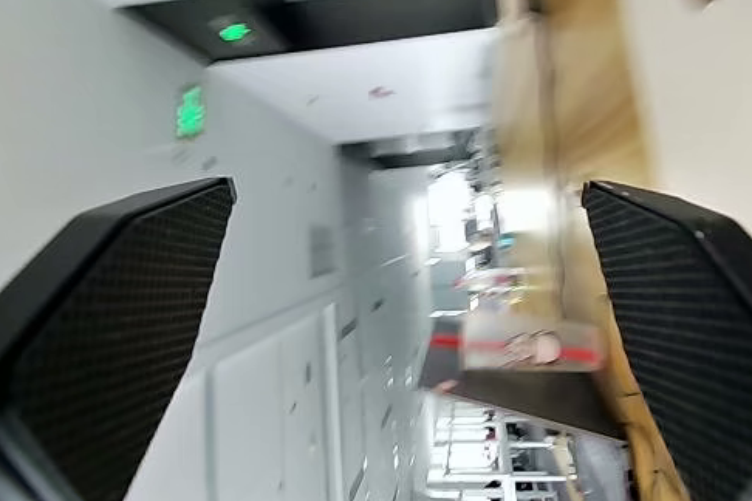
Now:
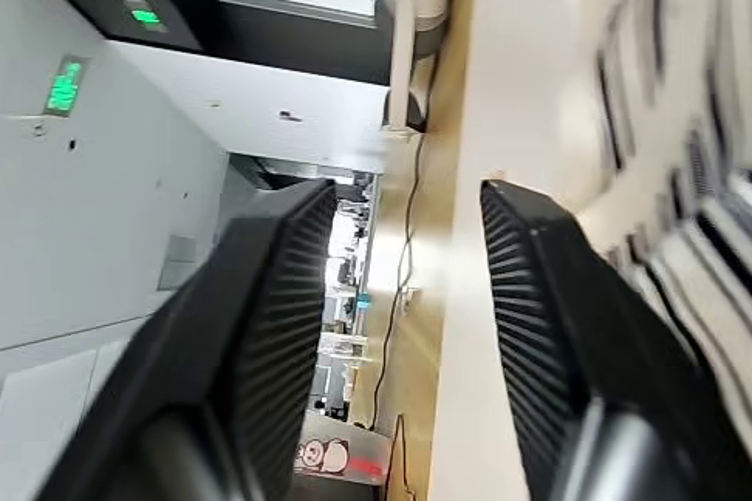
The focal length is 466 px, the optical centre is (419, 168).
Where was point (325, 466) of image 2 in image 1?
[538, 356]
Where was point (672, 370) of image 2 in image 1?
on the gripper
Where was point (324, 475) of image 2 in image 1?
[536, 368]
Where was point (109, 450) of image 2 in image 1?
on the gripper
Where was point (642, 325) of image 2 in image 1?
on the gripper
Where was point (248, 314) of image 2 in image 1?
on the gripper
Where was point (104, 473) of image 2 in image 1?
on the gripper
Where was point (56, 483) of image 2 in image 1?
on the gripper
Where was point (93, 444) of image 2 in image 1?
on the gripper
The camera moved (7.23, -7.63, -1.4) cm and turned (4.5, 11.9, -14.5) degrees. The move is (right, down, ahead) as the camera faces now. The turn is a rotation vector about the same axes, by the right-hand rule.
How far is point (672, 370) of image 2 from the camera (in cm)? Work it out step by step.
Match in image 1: it moves with the camera, so can't triangulate
Depth ≈ 5.6 cm
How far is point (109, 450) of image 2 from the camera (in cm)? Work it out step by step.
Match in image 1: it moves with the camera, so can't triangulate
Depth ≈ 4.9 cm
